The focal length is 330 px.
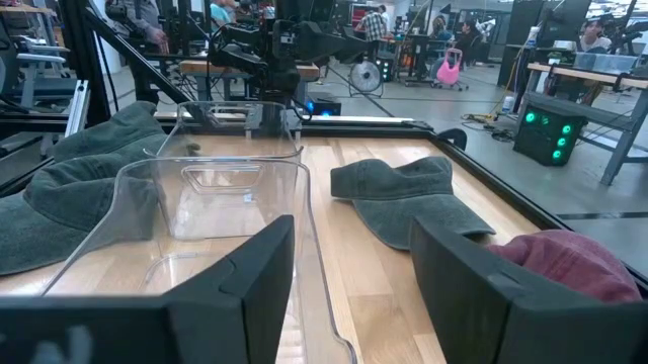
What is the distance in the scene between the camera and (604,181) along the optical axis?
2.735 m

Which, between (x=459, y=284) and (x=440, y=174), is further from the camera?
(x=440, y=174)

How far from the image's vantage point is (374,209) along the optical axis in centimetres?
44.3

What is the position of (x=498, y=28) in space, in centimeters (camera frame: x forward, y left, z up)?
(449.1, -243.1, 212.9)

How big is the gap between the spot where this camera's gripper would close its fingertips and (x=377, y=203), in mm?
346

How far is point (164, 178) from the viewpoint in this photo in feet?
0.983

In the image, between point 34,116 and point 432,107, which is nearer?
point 34,116

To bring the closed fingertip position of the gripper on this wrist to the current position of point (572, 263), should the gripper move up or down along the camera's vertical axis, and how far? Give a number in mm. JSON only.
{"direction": "down", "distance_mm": 48}

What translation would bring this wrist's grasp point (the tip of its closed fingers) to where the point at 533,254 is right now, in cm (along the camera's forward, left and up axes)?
(17.7, -17.4, -4.3)

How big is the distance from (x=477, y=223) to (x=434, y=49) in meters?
5.021

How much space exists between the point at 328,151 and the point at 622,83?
9.900ft

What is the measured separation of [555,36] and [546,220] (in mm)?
3948

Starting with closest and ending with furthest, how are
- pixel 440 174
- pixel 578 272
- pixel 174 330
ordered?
pixel 174 330, pixel 578 272, pixel 440 174

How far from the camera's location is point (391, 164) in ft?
2.028

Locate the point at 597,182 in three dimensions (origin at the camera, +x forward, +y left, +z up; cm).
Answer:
(276.3, -233.5, 1.3)

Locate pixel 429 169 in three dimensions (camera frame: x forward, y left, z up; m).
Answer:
(0.465, -0.153, 0.021)

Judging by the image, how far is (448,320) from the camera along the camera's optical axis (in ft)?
0.268

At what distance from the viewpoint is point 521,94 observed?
390.4 centimetres

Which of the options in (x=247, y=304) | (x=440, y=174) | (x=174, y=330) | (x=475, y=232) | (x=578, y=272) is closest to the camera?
(x=174, y=330)

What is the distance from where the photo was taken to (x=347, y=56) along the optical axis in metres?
0.533

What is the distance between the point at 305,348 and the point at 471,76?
18.219ft

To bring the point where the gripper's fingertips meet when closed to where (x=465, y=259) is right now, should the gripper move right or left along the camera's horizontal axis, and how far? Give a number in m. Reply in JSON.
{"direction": "right", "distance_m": 0.022}

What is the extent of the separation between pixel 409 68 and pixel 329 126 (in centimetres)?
458.1

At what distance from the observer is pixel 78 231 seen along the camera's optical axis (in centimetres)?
34.7

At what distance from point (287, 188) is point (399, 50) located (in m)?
5.005

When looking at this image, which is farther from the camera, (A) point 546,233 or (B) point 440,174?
(B) point 440,174

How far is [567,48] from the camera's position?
10.468 ft
